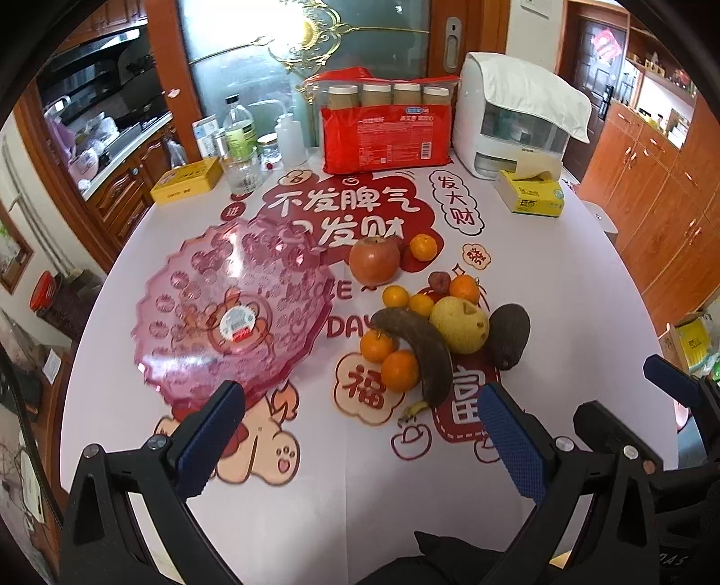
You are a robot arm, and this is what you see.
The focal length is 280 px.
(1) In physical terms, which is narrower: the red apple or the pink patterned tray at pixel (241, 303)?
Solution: the red apple
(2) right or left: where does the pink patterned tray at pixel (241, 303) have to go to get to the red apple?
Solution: right
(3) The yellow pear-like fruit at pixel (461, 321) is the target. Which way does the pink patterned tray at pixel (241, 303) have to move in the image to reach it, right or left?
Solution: right
